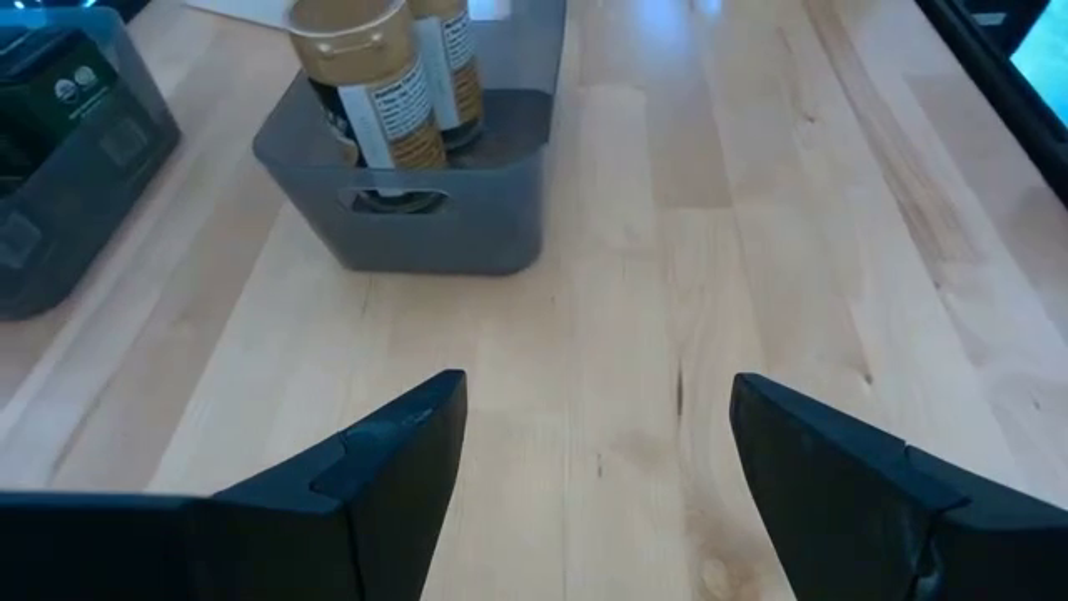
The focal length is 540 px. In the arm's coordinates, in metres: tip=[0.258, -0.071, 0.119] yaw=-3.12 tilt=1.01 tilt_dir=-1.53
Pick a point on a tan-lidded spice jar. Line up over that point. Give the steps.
Tan-lidded spice jar: pixel (451, 50)
Where the gripper would land: (575, 557)
Error right in the image: about -0.064 m
Error up in the image: about 0.253 m
Image right, in the arm's axes = (cos(yaw), sin(yaw)) = (cos(-3.12), sin(-3.12)) = (-1.000, -0.022)
Image up, in the arm's axes = (-sin(yaw), cos(yaw)) = (0.022, -1.000)
Move = error right * image right + error up * image up = -0.064 * (-1.000, -0.022) + 0.253 * (0.022, -1.000) = (0.070, -0.252) m
Goal = tip + move = (0.258, -0.071) + (0.070, -0.252) = (0.328, -0.323) m
Distance to move = sqrt(0.070^2 + (-0.252)^2) = 0.262 m
Already lined up (within 0.02 m)? 0.262 >= 0.02, so no
